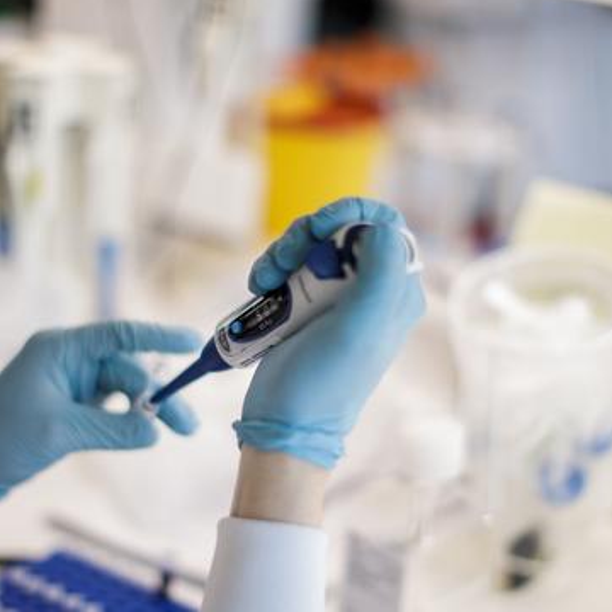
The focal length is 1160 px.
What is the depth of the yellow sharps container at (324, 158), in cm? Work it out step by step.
Endpoints: (282, 84), (282, 232)
True span ≈ 25.2 cm
Apparent span = 232 - 84 = 148 px
Depth = focal length * true span / apparent span = 1160 * 25.2 / 148 = 197.5 cm
